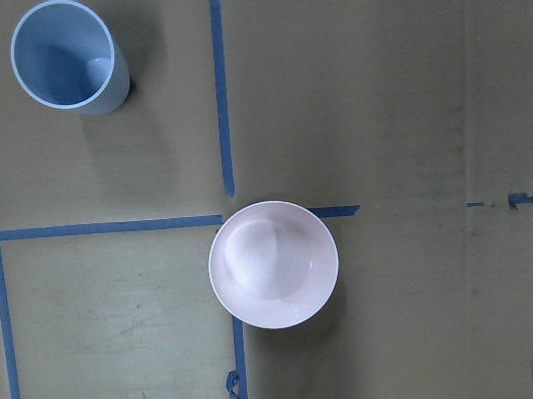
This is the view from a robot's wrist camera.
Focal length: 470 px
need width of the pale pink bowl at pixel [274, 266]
I'd estimate 12.1 cm.

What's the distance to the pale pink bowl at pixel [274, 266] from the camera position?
47.3 cm or so.

